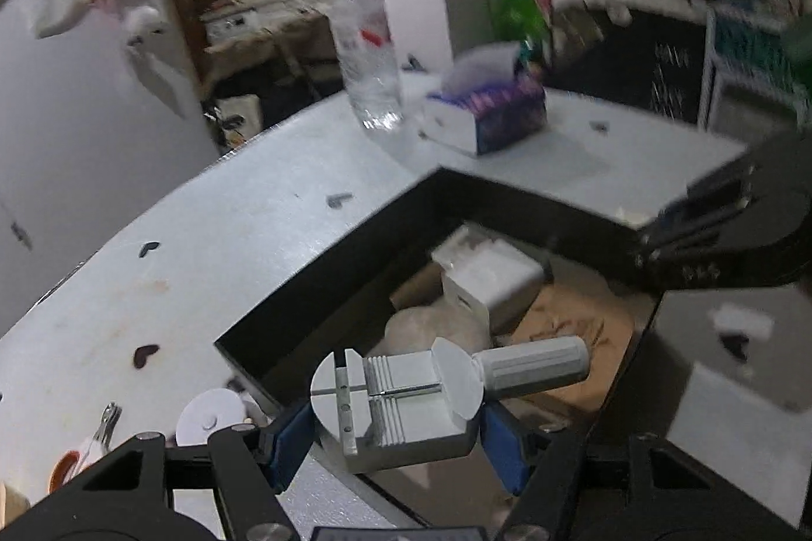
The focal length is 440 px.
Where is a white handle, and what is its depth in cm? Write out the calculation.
Location: (549, 364)
Endpoints: (529, 343), (537, 391)
Apparent size = √((537 - 529)² + (391 - 343)²) = 49 px
True size ≈ 1.7 cm
Distance from the camera = focal length · true size / apparent size = 440 · 1.7 / 49 = 15.3 cm
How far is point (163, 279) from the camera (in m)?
0.380
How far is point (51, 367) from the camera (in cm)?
32.2
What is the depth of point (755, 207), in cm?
13.0
